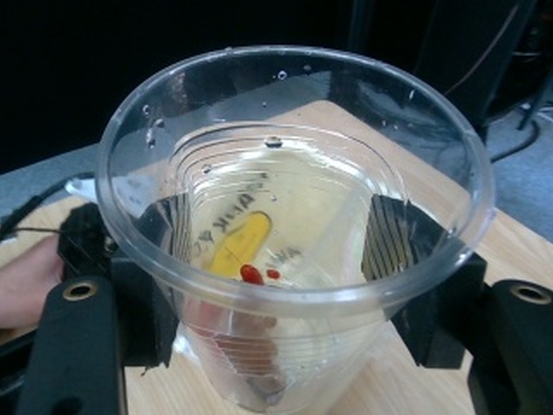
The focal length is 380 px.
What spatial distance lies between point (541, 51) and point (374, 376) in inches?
63.36

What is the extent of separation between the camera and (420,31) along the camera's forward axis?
52.60 inches

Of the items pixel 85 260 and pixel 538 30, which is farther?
pixel 538 30

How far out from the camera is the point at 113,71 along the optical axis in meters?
1.136

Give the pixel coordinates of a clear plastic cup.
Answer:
(294, 215)

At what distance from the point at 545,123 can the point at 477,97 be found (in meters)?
0.461

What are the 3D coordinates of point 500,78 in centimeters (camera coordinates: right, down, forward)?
(78.6, -45.6, 139.9)

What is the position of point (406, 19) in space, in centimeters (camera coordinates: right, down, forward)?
(44.9, -65.3, 134.7)

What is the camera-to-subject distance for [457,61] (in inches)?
53.51

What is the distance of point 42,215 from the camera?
0.451 m

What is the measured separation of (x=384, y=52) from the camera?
1.485 meters

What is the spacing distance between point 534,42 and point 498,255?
1.434 meters

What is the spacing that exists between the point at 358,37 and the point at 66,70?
1.020 m

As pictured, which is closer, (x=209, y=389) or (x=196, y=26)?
(x=209, y=389)

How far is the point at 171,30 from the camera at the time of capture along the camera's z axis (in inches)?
46.01

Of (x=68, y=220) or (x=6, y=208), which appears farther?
(x=6, y=208)

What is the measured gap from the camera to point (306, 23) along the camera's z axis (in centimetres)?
144.4

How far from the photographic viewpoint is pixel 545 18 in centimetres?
150.2
